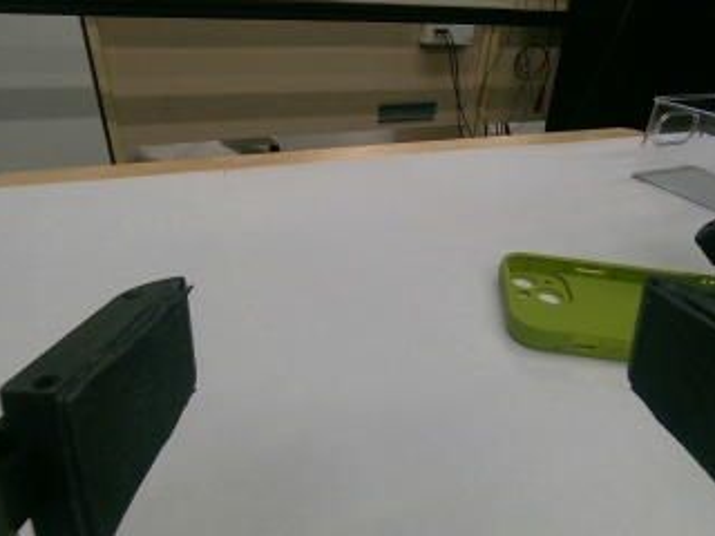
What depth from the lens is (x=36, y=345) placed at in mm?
217

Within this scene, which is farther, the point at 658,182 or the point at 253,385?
the point at 658,182

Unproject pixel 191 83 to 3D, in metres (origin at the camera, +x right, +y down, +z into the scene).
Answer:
(-0.461, -0.510, 1.329)

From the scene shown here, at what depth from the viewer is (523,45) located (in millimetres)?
1625

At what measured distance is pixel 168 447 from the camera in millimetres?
175

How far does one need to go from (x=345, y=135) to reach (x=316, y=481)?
1.492 m

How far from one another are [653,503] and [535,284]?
137 millimetres

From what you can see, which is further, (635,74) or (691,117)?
(635,74)

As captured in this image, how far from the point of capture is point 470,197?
0.395 metres

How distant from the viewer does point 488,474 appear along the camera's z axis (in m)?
0.173

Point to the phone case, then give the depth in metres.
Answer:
[624,304], 0.270 metres

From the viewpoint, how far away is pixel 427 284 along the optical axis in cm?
27.9

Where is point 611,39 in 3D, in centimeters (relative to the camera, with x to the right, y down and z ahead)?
(72.2, -65.4, 136.9)

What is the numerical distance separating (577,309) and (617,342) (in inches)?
1.44

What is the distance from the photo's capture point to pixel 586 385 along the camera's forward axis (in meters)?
0.215

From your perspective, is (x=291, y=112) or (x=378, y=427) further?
(x=291, y=112)

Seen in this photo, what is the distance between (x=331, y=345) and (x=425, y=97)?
1.509 meters

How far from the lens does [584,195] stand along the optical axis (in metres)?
0.416
